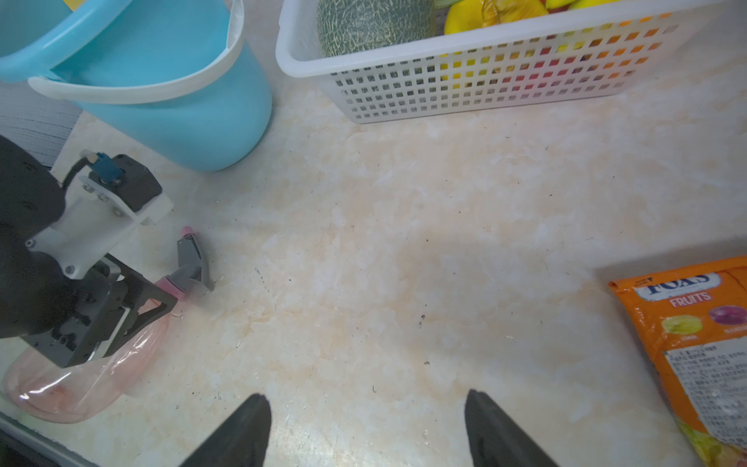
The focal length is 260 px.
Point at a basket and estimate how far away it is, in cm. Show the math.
Location: (577, 54)
Endpoints: (277, 61), (660, 61)
Size in pixels = 660 - 277 = 383 px
Actual size ≈ 30.5 cm
Distance from the camera = focal length · actual size / size in pixels = 260 · 30.5 / 383 = 20.7 cm
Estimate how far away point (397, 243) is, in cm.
26.1
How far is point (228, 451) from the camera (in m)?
0.067
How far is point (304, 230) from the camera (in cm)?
29.4
